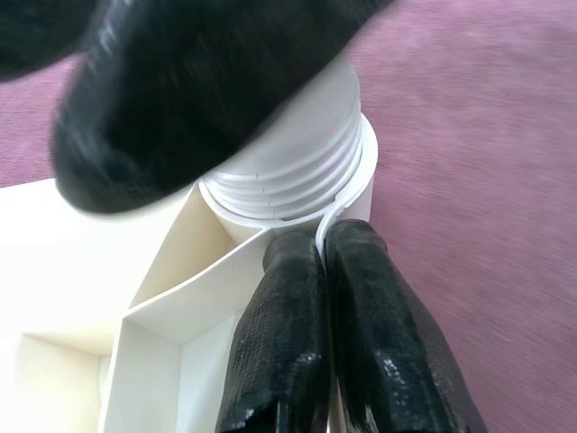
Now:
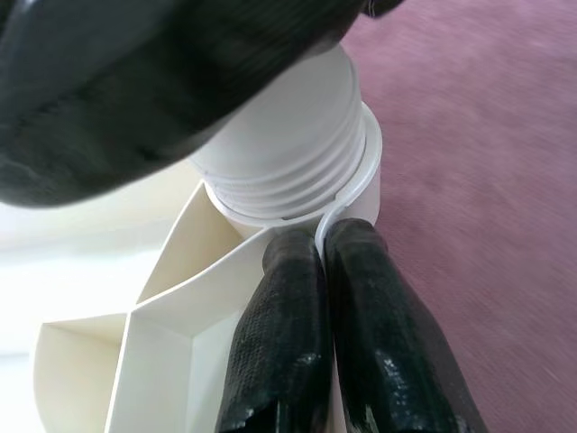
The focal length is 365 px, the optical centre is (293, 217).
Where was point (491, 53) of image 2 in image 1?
[425, 40]
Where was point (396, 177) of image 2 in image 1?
hidden
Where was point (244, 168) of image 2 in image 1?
moved
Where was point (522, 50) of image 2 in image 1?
[452, 36]
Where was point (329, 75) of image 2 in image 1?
moved
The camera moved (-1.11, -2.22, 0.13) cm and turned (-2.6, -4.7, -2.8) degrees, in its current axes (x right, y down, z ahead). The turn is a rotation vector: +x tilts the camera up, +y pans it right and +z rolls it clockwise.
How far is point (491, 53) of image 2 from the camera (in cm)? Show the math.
Match in image 1: (425, 40)
Lens distortion: small
With the camera's turn undone = (425, 40) rotated by (2.6, 4.7, 2.8) degrees = (473, 20)
Disparity in y = 20 - 53 = -33 px
Pixels from centre = 20 - 217 = -197 px
Depth = (focal length * move down - pixels from centre * move ahead) / disparity = (365 * (-2.22) - (-197) * 0.13) / (-33) = (-810.3 - (-25.61)) / (-33) = -784.69 / (-33) = 23.8 cm
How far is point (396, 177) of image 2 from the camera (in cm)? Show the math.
Match in image 1: hidden, so can't triangulate
Depth by eye: about 20.3 cm
